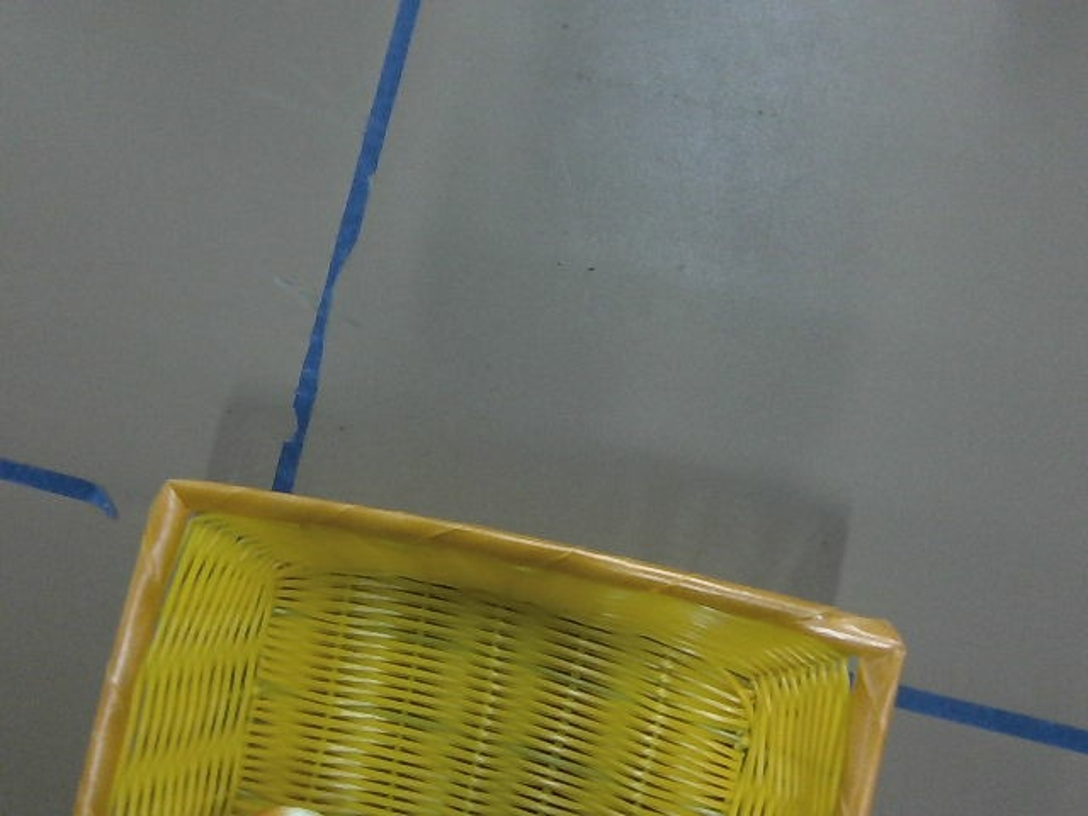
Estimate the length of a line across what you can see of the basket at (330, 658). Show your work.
Real span ≈ 28.7 cm
Edge pixels: (116, 648), (901, 648)
Span in the image = 901 - 116 = 785 px
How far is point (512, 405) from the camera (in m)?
0.36
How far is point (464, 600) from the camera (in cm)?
34.9
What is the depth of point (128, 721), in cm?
29.4
